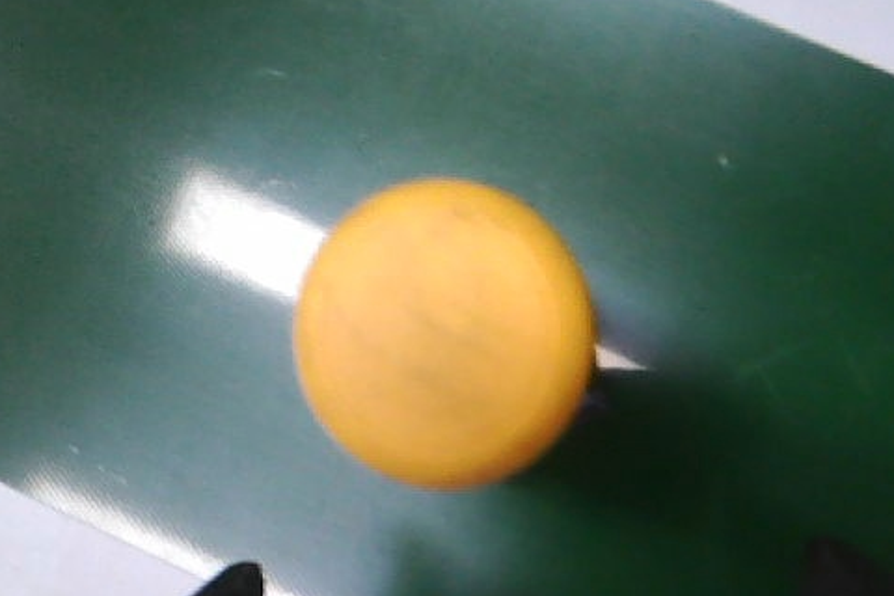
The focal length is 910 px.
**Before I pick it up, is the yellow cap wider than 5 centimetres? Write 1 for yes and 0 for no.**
0

